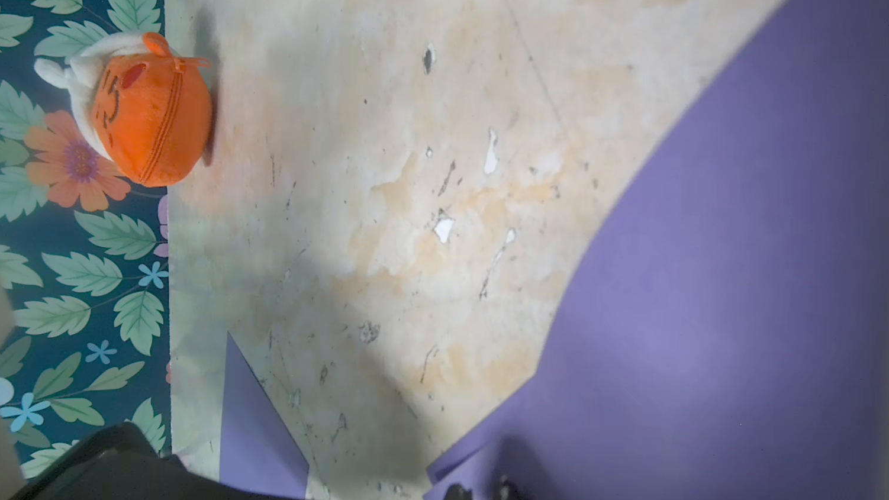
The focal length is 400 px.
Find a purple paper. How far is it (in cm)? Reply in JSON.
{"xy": [683, 442], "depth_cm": 6.2}
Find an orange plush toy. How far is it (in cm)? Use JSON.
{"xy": [139, 92], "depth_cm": 23.3}
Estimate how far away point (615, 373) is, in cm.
7.0
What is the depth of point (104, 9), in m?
0.452
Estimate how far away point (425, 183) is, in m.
0.109
